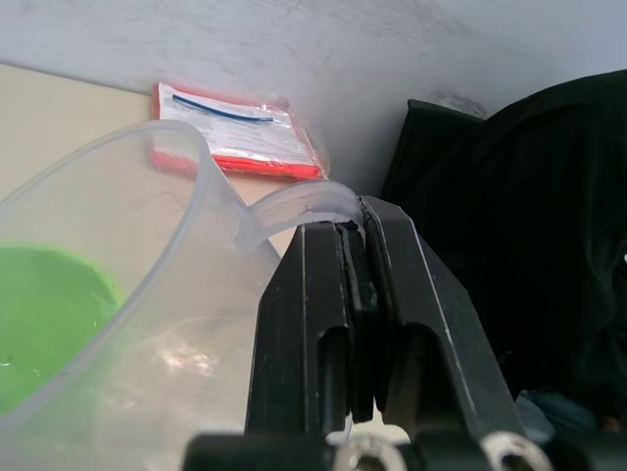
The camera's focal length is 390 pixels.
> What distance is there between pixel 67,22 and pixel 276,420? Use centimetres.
I'd say 64.1 centimetres.
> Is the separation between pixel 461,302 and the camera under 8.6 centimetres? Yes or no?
yes
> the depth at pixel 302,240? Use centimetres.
Around 7.0 centimetres.
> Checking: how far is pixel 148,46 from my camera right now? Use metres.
Roughly 0.557 metres from the viewpoint.
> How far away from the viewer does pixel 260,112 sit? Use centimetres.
I'd say 66.1 centimetres.
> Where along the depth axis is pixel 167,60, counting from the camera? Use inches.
It's 22.6 inches away.
